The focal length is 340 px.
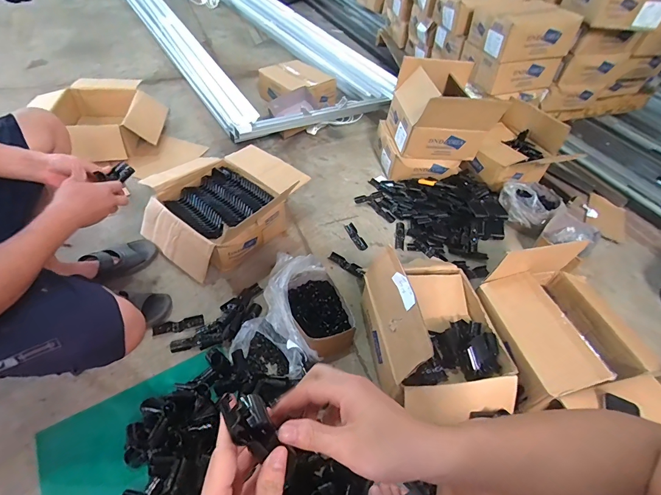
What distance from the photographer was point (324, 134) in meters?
1.576

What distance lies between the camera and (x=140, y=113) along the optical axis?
133.3cm

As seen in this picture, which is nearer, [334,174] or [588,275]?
[588,275]

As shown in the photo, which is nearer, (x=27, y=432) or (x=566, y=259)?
(x=27, y=432)

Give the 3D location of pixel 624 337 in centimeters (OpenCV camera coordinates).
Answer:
(77.4, 23.8, 90.0)

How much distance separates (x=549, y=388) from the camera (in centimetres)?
75.6

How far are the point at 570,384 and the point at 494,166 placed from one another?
0.894 m

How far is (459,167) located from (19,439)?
1.562 meters

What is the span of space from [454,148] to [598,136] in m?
1.071

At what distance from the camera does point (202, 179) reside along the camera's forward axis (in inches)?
46.31

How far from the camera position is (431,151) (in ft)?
4.279

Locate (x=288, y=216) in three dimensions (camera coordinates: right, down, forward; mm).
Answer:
(-156, -113, 1262)

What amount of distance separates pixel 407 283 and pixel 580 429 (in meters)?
0.446

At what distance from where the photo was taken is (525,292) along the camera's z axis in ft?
2.850

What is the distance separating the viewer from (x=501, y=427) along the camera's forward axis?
1.025ft

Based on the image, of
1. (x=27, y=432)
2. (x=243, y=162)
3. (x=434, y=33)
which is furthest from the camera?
(x=434, y=33)

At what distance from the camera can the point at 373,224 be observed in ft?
4.010

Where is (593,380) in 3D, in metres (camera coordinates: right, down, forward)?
(0.557, 0.282, 0.723)

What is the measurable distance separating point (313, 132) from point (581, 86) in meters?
1.346

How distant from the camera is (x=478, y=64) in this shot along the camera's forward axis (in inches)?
56.93

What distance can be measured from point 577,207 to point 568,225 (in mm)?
205

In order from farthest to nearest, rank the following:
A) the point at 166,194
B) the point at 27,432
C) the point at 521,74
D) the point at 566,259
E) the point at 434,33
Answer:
the point at 434,33 > the point at 521,74 > the point at 166,194 > the point at 566,259 > the point at 27,432

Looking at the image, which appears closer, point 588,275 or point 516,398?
point 516,398
